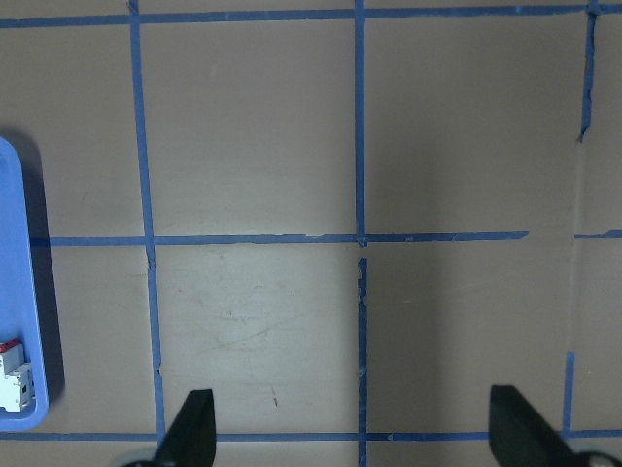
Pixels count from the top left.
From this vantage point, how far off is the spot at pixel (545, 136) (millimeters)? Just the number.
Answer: 489
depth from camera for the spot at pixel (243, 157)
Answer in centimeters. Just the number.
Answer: 49.7
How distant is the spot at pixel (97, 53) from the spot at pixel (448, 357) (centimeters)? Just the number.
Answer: 51.7
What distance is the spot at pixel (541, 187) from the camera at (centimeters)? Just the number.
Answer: 49.6
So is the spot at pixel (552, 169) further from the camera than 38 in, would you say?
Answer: Nope.
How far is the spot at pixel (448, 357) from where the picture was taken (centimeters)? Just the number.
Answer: 52.3
